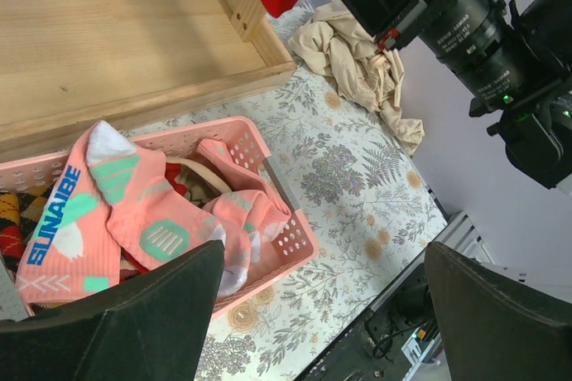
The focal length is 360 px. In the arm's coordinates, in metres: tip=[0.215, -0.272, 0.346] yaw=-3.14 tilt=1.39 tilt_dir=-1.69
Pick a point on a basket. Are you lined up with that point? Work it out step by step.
Basket: at (288, 253)
Going straight down, the gripper lands at: (160, 332)
Error right in the image: about 0.138 m
Error up in the image: about 0.114 m
Image right, in the arm's axes = (cos(yaw), sin(yaw)) = (cos(-3.14), sin(-3.14)) = (-1.000, -0.002)
Image up, in the arm's axes = (-sin(yaw), cos(yaw)) = (0.002, -1.000)
Move = error right * image right + error up * image up = 0.138 * (-1.000, -0.002) + 0.114 * (0.002, -1.000) = (-0.138, -0.114) m
New position = tip + move = (0.215, -0.272) + (-0.138, -0.114) = (0.077, -0.386) m
Length of the move = sqrt((-0.138)^2 + (-0.114)^2) = 0.179 m
Lined up (within 0.02 m)? 0.179 >= 0.02, so no
